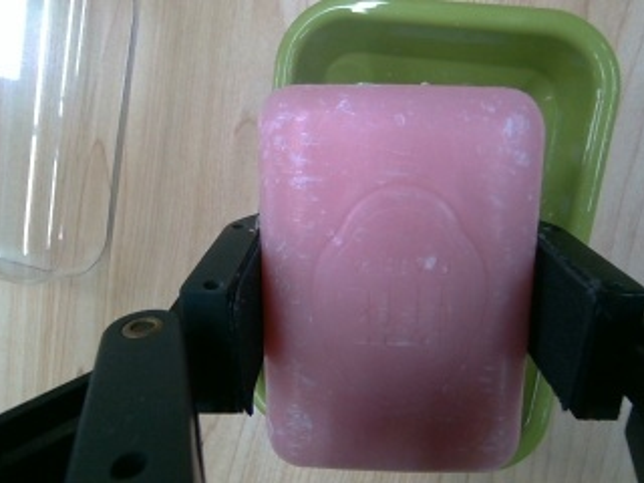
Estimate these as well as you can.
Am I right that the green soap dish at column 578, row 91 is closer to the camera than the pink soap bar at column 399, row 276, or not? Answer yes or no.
no

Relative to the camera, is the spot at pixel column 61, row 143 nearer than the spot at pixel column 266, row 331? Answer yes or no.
no

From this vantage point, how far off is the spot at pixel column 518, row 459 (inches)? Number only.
4.7

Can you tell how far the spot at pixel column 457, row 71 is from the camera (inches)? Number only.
5.0

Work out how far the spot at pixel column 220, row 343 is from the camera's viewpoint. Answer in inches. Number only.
2.9

